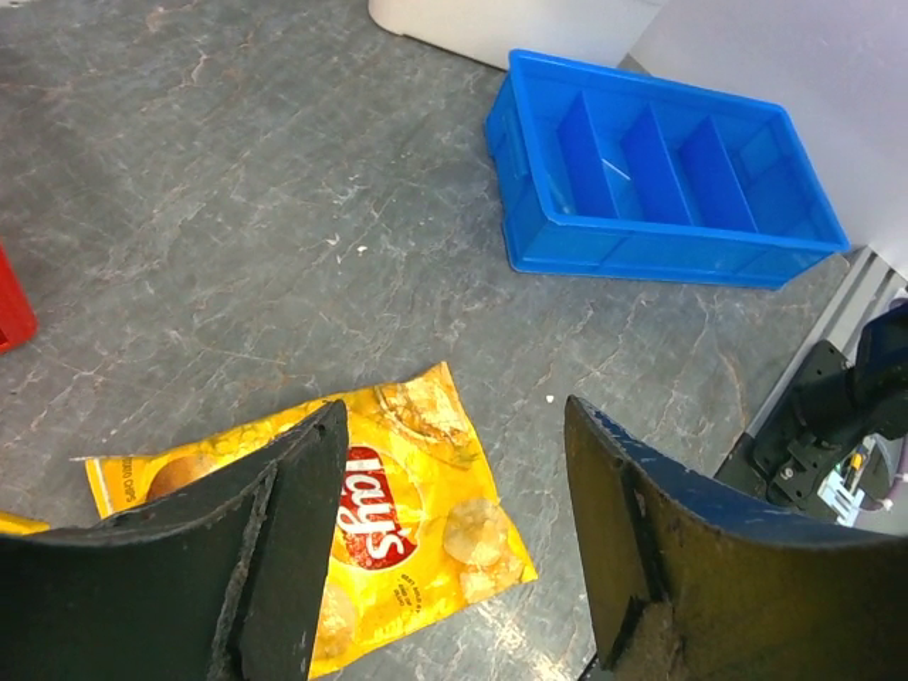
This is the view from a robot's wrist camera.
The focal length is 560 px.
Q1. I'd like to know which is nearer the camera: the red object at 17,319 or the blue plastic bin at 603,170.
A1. red object

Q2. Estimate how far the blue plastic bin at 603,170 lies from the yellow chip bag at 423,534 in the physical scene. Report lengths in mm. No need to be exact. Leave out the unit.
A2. 366

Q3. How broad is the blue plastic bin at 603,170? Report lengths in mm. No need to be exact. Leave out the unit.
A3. 208

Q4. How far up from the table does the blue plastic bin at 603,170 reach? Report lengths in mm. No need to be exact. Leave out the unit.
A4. 86

